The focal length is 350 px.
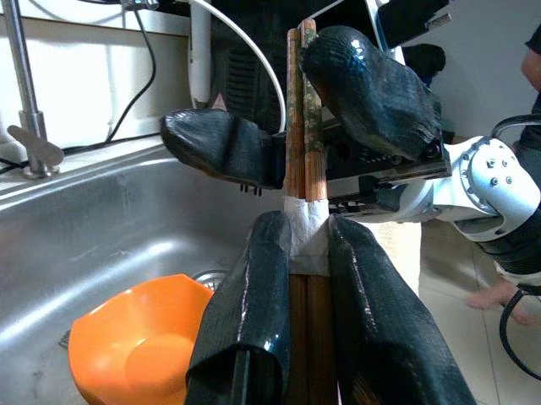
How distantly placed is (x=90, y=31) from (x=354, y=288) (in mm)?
621

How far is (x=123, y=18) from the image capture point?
21.55 inches

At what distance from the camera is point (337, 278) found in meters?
0.080

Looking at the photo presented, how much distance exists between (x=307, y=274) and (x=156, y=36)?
68.6 cm

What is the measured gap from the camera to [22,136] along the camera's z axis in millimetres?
411

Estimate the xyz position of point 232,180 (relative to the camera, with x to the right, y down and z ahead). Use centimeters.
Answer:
(-1.7, -1.0, 13.9)

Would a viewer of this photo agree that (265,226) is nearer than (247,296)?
No

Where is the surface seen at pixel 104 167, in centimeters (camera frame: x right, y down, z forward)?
(-25.9, -5.9, 52.4)

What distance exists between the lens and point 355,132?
97 mm

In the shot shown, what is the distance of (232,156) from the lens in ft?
0.441

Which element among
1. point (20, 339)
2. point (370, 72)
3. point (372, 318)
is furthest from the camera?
point (20, 339)

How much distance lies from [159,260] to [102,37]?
0.384 metres

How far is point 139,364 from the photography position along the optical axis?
0.429 meters

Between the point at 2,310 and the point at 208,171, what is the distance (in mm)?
444

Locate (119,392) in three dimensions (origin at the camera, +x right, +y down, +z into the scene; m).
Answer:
(-0.171, 0.209, 0.381)

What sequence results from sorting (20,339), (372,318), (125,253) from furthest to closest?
(125,253), (20,339), (372,318)

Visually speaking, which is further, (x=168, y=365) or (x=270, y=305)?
(x=168, y=365)

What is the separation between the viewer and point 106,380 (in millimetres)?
384

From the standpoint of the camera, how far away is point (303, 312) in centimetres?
8.5

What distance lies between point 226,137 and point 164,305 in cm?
40.3

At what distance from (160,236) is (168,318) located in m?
0.196

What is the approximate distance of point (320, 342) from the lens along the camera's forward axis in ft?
0.261

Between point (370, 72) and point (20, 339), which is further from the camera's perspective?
point (20, 339)
